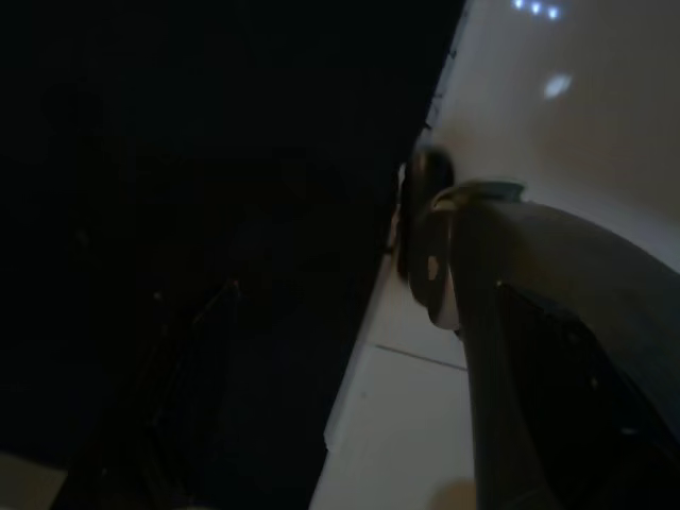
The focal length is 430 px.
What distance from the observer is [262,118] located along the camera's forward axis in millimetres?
558

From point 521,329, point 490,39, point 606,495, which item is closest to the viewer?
point 606,495

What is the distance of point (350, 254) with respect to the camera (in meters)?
0.601

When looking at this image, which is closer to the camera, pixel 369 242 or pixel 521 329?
pixel 521 329

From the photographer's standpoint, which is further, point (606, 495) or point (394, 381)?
point (394, 381)

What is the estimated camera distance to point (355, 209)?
1.921ft

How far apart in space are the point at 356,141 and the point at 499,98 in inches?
7.53

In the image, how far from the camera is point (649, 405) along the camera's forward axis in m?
0.069

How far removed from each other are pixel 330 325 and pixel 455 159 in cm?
28.9

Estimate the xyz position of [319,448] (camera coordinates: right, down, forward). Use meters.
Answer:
(-0.043, 0.303, 0.673)

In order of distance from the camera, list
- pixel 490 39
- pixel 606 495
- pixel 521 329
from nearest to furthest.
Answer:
pixel 606 495 < pixel 521 329 < pixel 490 39

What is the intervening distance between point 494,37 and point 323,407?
56.6 centimetres

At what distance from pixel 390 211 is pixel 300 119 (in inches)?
6.72

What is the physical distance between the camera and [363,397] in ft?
2.150

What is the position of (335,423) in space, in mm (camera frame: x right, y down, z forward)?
(-18, 259, 665)

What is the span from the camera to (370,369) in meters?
0.643

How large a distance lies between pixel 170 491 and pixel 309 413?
62.4 centimetres

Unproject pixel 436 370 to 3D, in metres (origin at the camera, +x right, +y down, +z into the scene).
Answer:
(0.134, 0.170, 0.641)

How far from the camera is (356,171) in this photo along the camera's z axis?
0.573m

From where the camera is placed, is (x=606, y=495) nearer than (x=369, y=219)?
Yes

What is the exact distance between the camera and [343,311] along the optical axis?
62.1 centimetres

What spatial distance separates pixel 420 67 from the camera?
0.547m

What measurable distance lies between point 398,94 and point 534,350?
1.693 feet
